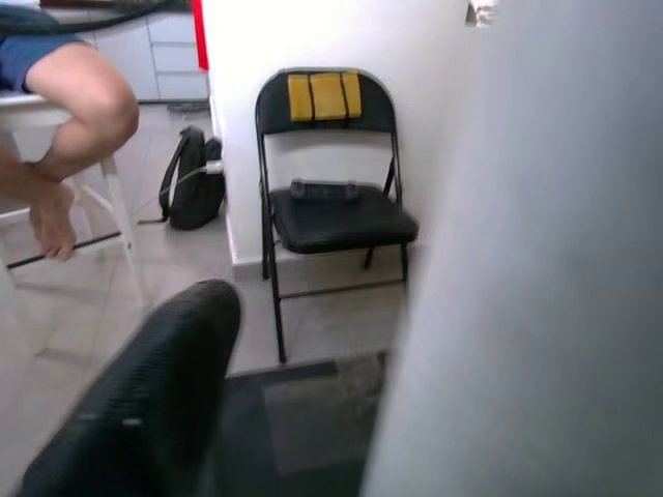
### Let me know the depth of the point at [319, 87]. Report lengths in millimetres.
I'd say 1126 millimetres.

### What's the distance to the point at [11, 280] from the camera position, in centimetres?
The camera is 107 centimetres from the point at [11, 280].

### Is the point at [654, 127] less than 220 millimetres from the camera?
Yes

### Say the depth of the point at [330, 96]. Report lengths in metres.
The depth is 1.14 metres.

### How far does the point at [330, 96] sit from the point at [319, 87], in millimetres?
My estimate is 40 millimetres.

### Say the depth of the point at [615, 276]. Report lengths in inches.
Maybe 4 inches.

